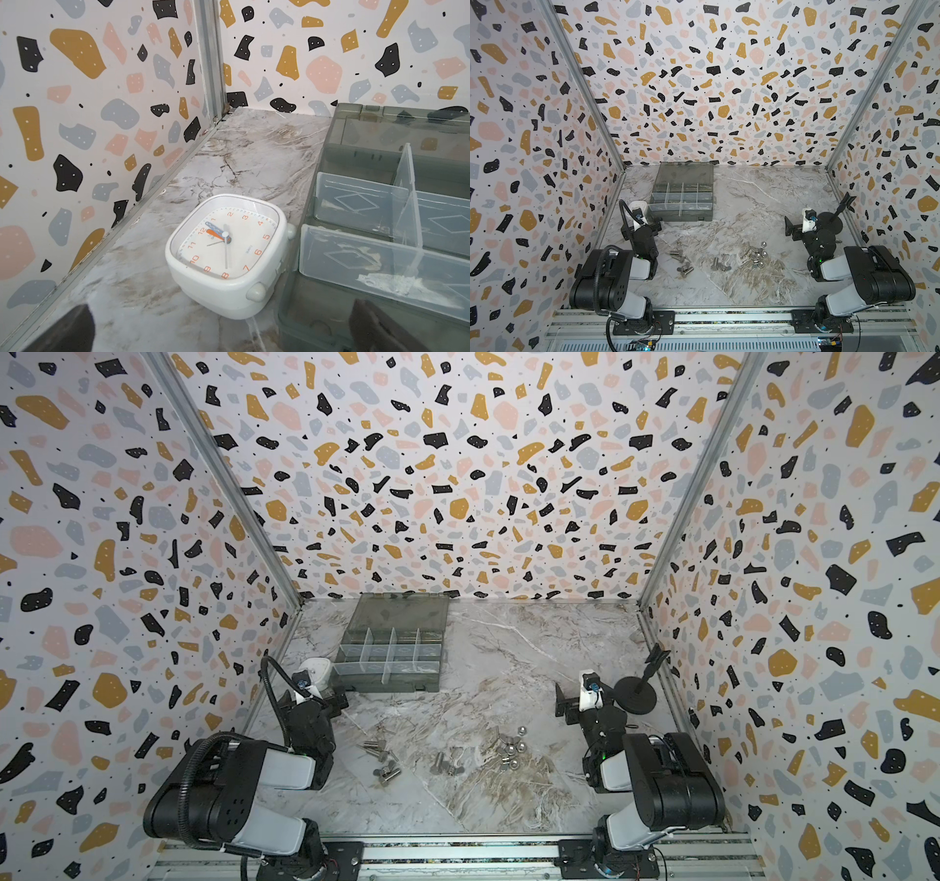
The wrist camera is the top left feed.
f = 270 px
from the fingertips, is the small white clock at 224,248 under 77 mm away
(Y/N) N
